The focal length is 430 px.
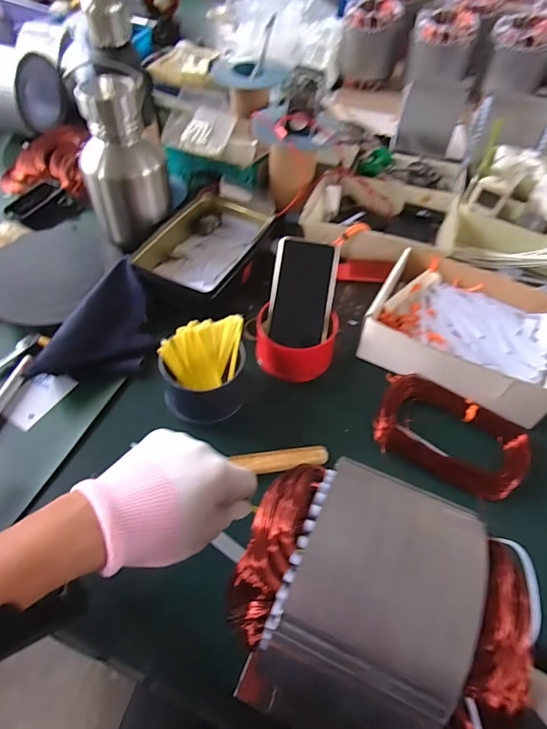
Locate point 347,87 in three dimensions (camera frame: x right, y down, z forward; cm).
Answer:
(19.9, -74.8, 115.8)

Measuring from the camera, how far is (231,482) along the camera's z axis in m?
0.310

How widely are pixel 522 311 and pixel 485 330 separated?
0.068 m

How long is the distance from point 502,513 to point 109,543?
42.2cm

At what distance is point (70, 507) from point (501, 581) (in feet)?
0.880

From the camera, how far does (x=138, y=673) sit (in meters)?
0.387

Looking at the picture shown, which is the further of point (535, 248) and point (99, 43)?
point (535, 248)

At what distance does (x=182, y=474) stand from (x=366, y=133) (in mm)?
874

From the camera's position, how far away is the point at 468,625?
0.769 feet

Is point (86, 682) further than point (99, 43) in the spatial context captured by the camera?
Yes

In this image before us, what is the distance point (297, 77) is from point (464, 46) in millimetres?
631

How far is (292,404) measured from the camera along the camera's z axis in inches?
22.39

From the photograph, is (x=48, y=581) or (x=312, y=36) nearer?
(x=48, y=581)

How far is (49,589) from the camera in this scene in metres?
0.260

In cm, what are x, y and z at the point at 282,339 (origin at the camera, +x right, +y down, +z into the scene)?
(1.1, -3.3, 56.4)

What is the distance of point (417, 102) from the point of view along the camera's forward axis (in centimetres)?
81.0

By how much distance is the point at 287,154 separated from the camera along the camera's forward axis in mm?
763

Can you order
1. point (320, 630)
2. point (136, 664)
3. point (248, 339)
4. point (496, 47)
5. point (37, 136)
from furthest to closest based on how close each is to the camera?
1. point (496, 47)
2. point (37, 136)
3. point (248, 339)
4. point (136, 664)
5. point (320, 630)

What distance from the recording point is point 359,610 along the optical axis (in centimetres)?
24.0

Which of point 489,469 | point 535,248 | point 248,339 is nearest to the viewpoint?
point 489,469

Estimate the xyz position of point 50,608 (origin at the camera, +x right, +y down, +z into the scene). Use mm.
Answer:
(-153, 166, 293)

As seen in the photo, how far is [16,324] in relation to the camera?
23.70 inches

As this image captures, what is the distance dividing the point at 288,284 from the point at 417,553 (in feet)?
1.269
